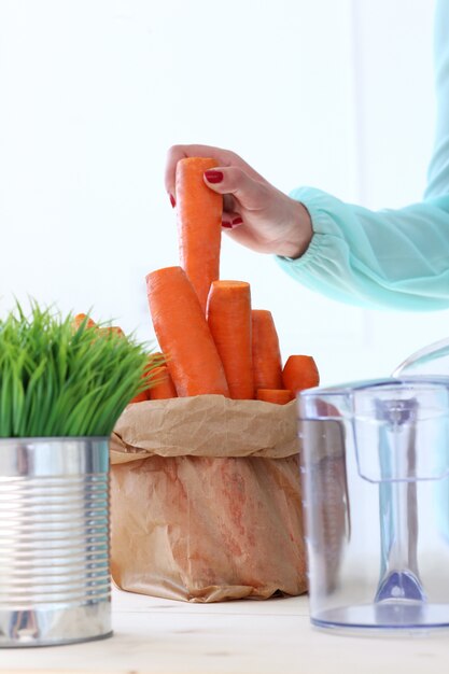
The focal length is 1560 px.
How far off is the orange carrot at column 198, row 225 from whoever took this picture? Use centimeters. 124.7 cm
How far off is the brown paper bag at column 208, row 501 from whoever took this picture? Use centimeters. 111.9 cm
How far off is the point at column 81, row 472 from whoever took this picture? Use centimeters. 91.7 cm
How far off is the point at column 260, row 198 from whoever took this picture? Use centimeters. 137.6 cm
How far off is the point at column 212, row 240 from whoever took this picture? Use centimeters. 124.2 cm
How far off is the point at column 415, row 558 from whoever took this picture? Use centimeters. 98.0 cm
